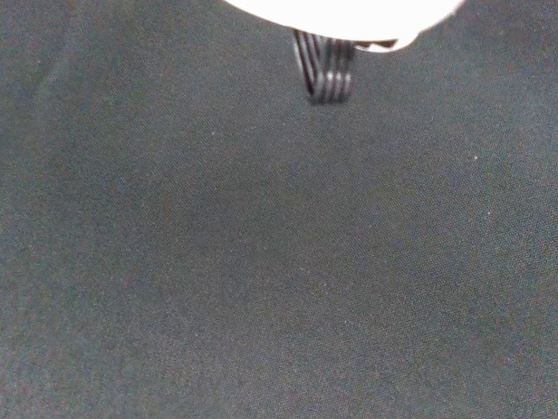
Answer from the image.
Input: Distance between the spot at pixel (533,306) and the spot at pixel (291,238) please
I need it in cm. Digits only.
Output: 9.1
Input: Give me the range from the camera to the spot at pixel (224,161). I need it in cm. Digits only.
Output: 21.7
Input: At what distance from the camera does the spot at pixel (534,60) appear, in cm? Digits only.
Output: 21.6
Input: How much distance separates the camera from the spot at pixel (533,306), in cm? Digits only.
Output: 20.3
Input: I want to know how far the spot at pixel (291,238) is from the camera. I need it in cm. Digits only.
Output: 21.1
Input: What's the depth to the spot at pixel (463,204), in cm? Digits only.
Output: 20.9
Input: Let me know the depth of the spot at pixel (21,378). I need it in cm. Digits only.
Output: 20.9
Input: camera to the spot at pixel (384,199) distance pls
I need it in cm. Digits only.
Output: 21.1
